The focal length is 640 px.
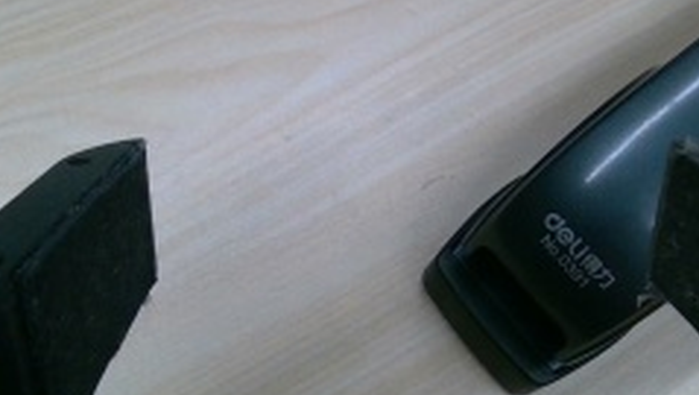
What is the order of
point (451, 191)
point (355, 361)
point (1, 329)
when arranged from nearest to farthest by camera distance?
point (1, 329)
point (355, 361)
point (451, 191)

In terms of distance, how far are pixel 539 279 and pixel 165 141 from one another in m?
0.12

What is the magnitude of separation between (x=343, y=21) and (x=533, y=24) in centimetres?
7.1

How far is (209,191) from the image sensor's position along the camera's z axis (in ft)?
0.64

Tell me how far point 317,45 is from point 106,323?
0.497 feet

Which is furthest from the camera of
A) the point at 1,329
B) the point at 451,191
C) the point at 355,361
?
the point at 451,191

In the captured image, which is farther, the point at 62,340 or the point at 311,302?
the point at 311,302

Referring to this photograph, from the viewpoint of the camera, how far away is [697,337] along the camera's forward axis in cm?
19.2

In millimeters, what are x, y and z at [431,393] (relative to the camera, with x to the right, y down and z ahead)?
(23, 55, 179)

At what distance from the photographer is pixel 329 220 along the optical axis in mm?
196

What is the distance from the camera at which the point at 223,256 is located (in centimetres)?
18.9

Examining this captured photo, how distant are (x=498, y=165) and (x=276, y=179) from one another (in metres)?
0.07

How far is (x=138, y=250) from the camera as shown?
0.326 ft

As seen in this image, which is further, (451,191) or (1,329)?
(451,191)

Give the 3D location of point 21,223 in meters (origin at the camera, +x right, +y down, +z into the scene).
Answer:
(-0.040, 0.003, 0.077)

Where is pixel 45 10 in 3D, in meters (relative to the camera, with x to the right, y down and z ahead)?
(-0.104, -0.064, 0.216)

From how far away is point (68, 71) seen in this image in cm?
20.8

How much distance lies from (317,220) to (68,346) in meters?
0.12

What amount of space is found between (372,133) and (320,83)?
0.03 metres

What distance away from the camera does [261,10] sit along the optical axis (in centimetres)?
22.5

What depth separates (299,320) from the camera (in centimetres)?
18.4

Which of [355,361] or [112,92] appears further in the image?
[112,92]

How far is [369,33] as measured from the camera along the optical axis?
0.737 ft
